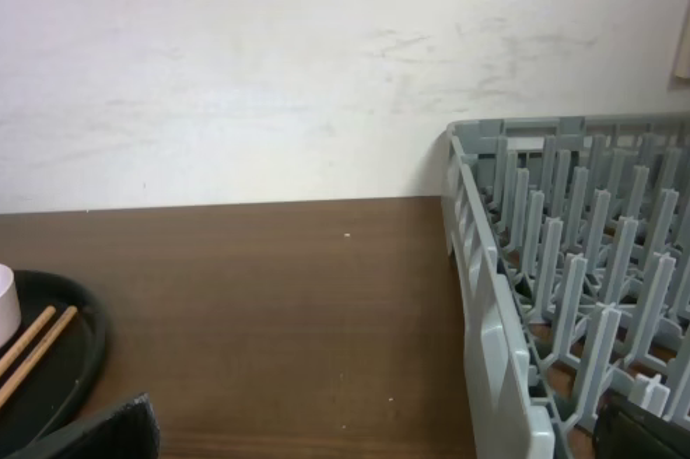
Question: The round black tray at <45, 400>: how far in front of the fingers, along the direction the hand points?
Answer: approx. 0.179m

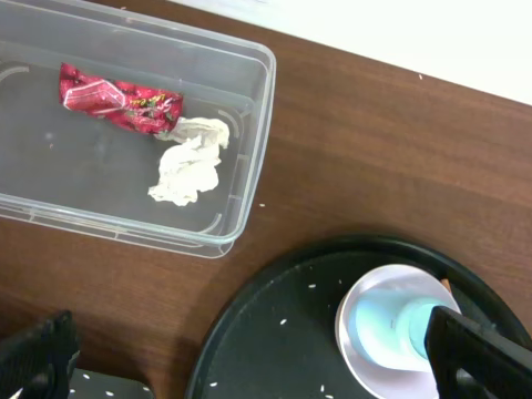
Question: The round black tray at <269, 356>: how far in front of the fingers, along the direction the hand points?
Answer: approx. 0.174m

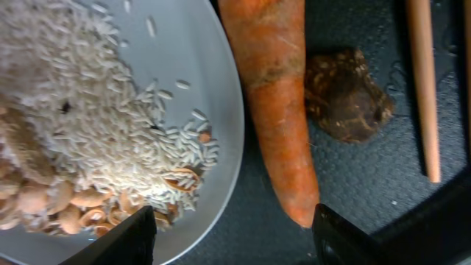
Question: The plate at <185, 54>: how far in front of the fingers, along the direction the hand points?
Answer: approx. 0.046m

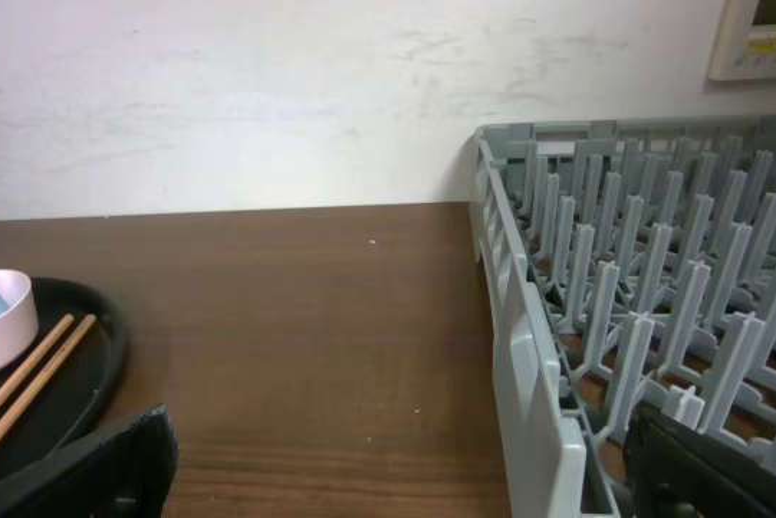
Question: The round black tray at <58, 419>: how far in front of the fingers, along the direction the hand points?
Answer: approx. 0.172m

